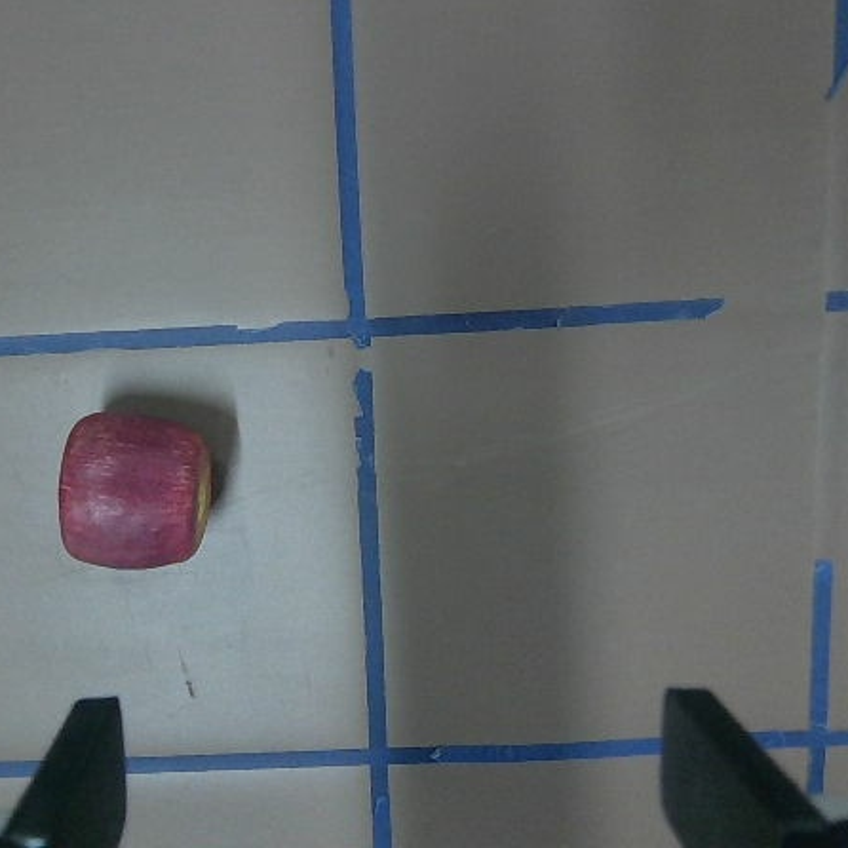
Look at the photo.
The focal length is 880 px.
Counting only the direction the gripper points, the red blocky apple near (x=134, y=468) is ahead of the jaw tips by 247 millimeters.
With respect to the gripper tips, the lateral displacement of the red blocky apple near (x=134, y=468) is 100 millimeters left.
